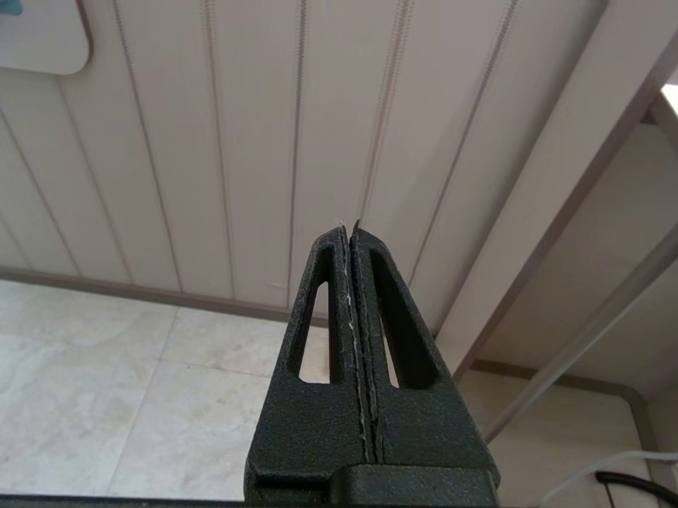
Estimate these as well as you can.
further back: the spot at pixel (265, 318) or the spot at pixel (444, 260): the spot at pixel (265, 318)
camera depth of the spot at pixel (672, 329): 0.861 metres
d(the spot at pixel (444, 260), the spot at pixel (672, 329)): 0.420 metres
depth offset the spot at pixel (541, 322) relative to the spot at pixel (212, 27): 0.353 metres
distance from the spot at pixel (212, 27) to the spot at pixel (123, 299): 0.680 metres
the spot at pixel (123, 299) distance to camera: 1.027 metres
the spot at pixel (438, 245) depth: 0.842 metres
